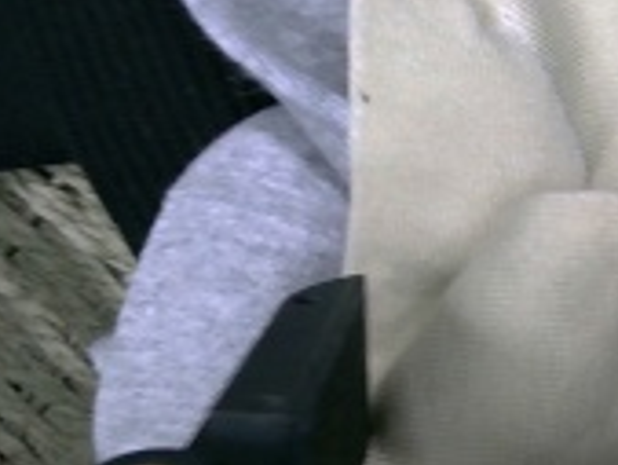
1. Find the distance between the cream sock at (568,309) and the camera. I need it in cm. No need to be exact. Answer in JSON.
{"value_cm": 8}
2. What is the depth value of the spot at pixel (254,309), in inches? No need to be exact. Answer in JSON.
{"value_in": 5}
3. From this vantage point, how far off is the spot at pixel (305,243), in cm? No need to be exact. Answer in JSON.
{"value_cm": 13}
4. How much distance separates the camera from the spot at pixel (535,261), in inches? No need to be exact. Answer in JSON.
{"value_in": 3}
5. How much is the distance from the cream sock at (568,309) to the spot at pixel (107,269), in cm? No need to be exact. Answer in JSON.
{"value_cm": 11}
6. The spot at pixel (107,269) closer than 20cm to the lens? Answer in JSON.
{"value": true}
